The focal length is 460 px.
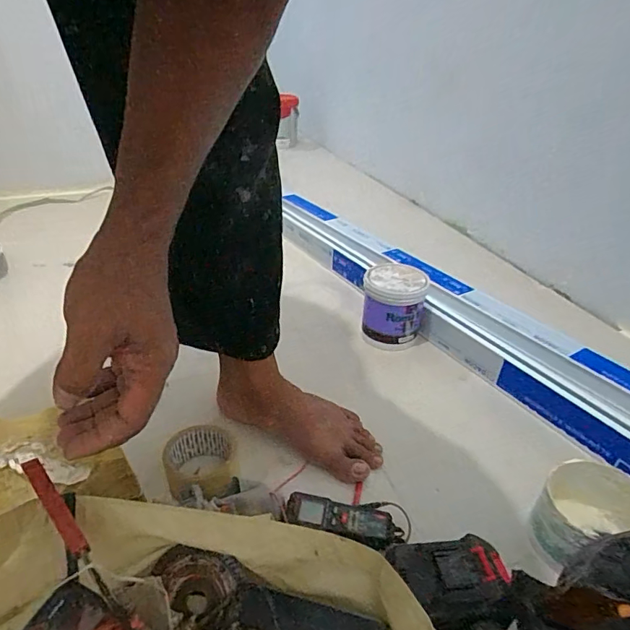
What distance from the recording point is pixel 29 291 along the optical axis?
150.0 cm

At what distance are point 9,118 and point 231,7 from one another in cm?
148.0

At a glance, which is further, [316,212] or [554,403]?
[316,212]

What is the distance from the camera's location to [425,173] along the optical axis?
1.425 meters

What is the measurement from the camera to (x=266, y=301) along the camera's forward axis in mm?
570

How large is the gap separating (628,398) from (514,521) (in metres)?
0.285

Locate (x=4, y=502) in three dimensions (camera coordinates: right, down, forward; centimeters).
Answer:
(-29.7, 18.0, 41.9)

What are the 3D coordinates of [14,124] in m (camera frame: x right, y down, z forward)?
(-0.920, -0.578, 1.444)

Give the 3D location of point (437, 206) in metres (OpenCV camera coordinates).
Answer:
(0.362, -0.317, 1.422)

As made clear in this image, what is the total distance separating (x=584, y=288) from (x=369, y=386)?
526 millimetres

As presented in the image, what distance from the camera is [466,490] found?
624mm

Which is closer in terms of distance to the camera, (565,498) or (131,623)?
(131,623)

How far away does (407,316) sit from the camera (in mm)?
810

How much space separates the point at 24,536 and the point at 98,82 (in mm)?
448

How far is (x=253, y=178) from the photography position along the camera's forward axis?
0.480m

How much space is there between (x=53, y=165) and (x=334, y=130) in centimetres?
106.0

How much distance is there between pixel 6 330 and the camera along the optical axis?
139.3 cm

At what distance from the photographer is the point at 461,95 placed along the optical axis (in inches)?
48.54

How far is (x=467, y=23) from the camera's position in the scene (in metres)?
1.171

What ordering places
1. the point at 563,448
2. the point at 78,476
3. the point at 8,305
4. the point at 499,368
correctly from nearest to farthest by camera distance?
1. the point at 78,476
2. the point at 563,448
3. the point at 499,368
4. the point at 8,305

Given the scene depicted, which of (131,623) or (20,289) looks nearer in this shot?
(131,623)

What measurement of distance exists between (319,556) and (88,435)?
0.221 m

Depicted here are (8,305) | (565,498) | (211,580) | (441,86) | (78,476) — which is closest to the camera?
(211,580)
